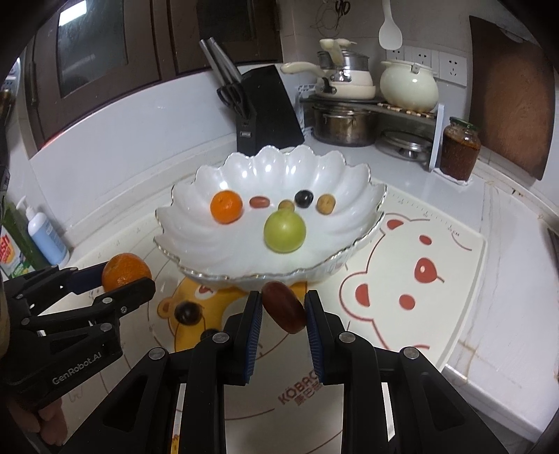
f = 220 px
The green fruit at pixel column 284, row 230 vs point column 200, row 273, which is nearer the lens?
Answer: point column 200, row 273
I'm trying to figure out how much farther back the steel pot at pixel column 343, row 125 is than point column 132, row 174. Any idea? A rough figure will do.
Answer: roughly 10 cm
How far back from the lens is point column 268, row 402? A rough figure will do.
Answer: roughly 14 cm
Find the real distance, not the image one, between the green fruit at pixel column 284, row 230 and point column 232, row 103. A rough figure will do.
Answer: roughly 36 cm
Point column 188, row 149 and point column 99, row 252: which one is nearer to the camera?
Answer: point column 99, row 252
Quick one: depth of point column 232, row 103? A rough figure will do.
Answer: roughly 40 cm
